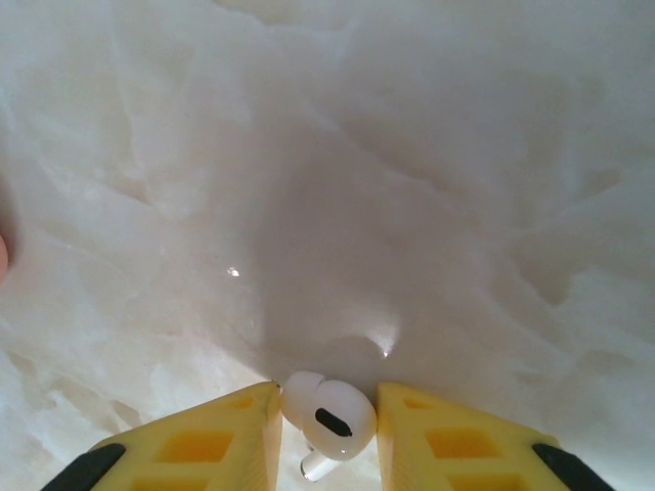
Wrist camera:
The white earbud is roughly two centimetres across.
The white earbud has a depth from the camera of nine centimetres.
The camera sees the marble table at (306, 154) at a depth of eight centimetres.
